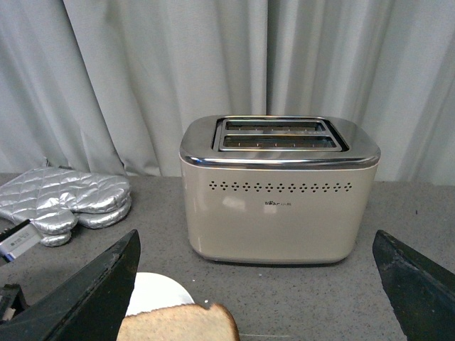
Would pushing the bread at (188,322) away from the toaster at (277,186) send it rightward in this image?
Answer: No.
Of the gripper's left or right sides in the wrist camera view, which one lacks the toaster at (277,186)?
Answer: Left.
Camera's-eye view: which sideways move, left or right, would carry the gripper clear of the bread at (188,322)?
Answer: Right.
